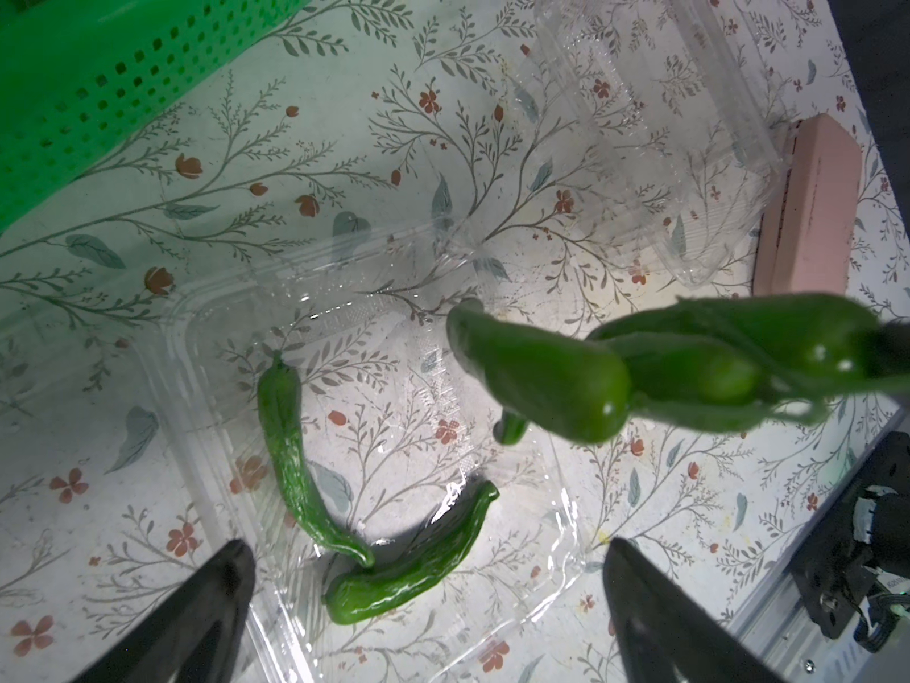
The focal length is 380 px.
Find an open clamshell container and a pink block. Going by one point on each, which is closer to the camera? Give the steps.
Open clamshell container: at (198, 354), depth: about 17.9 cm
Pink block: at (812, 207), depth: about 30.1 cm
Compare the depths: 17.9 < 30.1
Answer: open clamshell container
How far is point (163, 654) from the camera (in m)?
0.065
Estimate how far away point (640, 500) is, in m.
0.262
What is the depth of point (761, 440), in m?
0.308
